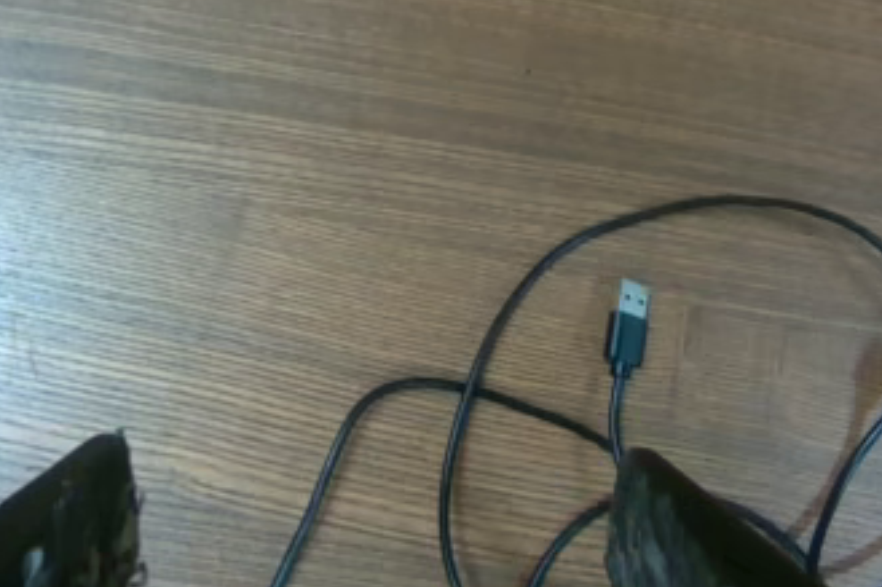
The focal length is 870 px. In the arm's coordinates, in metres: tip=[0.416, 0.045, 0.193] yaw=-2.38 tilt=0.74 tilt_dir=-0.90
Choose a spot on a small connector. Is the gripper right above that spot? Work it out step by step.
Small connector: at (625, 352)
Spot straight below the gripper: (329, 447)
Gap right in the picture ≈ 0.103 m
Gap up in the picture ≈ 0.033 m
Picture right, in the arm's axes = (cos(yaw), sin(yaw)) = (cos(-2.38), sin(-2.38)) = (-0.724, -0.690)
Picture up, in the arm's axes = (-sin(yaw), cos(yaw)) = (0.690, -0.724)
Move = gap right × picture right + gap up × picture up = 0.103 × (-0.724, -0.690) + 0.033 × (0.690, -0.724) = (-0.052, -0.095) m
Target = tip + move = (0.416, 0.045) + (-0.052, -0.095) = (0.364, -0.050) m
Length of the move = √((-0.052)² + (-0.095)²) = 0.108 m
Lined up (within 0.02 m)? 0.108 ≥ 0.02, so no
